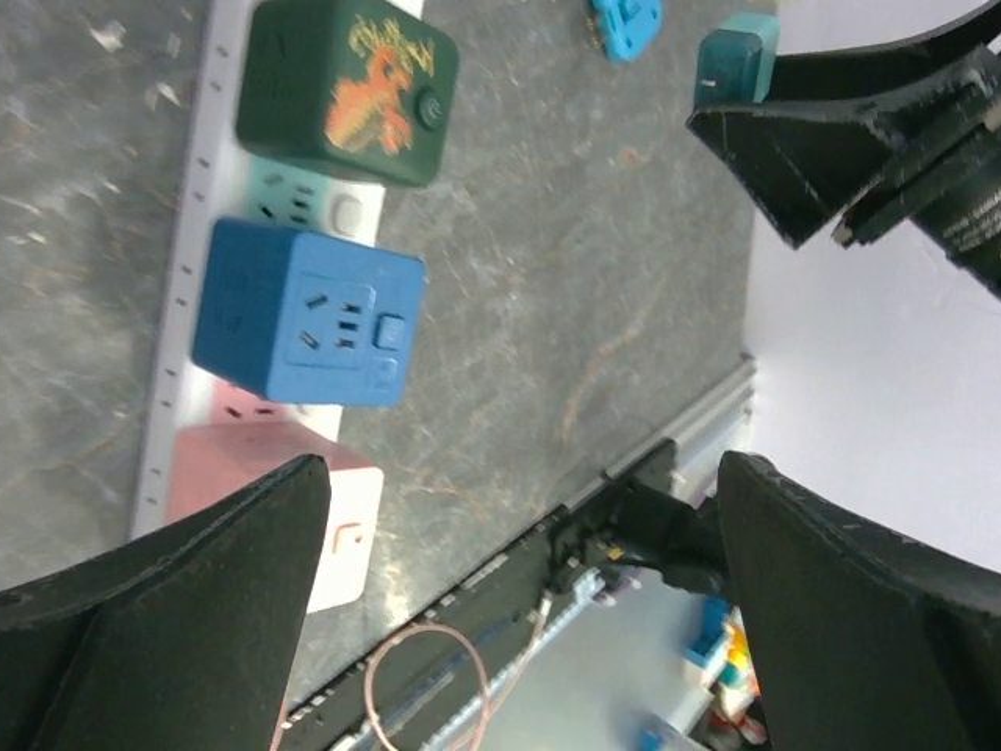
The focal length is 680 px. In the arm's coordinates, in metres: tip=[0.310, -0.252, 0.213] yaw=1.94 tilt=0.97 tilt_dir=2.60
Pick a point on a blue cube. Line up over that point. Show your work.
Blue cube: pixel (312, 296)
Going straight down, the gripper lands at: (228, 345)
Offset right in the image ≈ 0.022 m
Offset up in the image ≈ 0.017 m
Image right, in the arm's axes = (cos(yaw), sin(yaw)) = (cos(1.94), sin(1.94)) = (-0.361, 0.933)
Image up, in the arm's axes = (-sin(yaw), cos(yaw)) = (-0.933, -0.361)
Move = offset right * image right + offset up * image up = 0.022 * (-0.361, 0.933) + 0.017 * (-0.933, -0.361) = (-0.024, 0.014) m
Goal = tip + move = (0.310, -0.252) + (-0.024, 0.014) = (0.286, -0.238) m
Length of the move = sqrt((-0.024)^2 + 0.014^2) = 0.028 m
Lined up before the move (within 0.02 m)? 0.028 >= 0.02, so no
